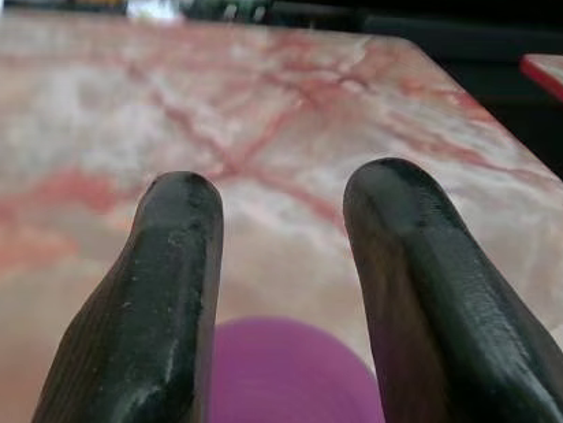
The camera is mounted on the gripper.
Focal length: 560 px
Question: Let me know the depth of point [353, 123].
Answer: roughly 513 mm

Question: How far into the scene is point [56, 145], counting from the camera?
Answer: roughly 408 mm

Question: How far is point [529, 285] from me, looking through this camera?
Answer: roughly 373 mm

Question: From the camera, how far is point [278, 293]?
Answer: roughly 328 mm

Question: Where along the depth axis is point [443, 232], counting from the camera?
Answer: roughly 80 mm

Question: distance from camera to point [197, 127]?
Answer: roughly 463 mm

